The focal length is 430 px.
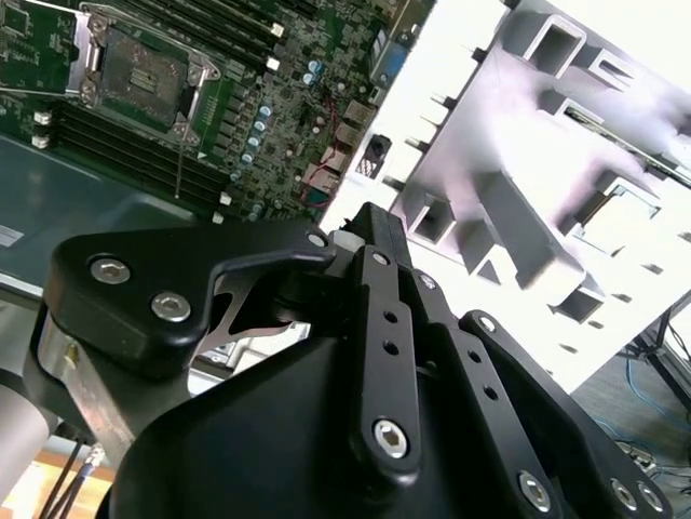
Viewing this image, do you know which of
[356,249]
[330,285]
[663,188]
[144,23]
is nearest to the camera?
[330,285]

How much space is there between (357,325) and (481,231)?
0.319 m

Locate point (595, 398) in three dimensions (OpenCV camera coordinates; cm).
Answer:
(99.0, 55.4, 166.8)

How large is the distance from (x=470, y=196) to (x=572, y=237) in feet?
0.324

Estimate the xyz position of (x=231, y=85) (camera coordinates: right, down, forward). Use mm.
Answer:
(-84, -128, 318)

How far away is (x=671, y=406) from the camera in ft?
5.504

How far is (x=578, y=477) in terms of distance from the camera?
0.081 meters

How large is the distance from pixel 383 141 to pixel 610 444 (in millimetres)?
138

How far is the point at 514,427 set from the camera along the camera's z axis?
7.7 centimetres

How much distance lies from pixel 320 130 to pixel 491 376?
276 mm

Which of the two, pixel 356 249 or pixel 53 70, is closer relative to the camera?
pixel 356 249

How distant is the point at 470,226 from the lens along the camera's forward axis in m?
0.389

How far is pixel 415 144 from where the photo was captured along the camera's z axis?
0.359 meters

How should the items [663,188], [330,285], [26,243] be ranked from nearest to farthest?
[330,285] → [26,243] → [663,188]

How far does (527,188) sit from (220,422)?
36.3 centimetres

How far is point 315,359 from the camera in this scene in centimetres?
8.1

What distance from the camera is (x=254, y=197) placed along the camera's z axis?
14.40 inches

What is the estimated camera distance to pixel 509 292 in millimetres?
433

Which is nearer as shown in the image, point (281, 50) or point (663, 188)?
point (281, 50)

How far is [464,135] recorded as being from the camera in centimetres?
34.6

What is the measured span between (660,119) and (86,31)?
432 millimetres

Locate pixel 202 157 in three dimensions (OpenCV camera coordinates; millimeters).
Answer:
(-115, -82, 349)

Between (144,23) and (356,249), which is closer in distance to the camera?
(356,249)
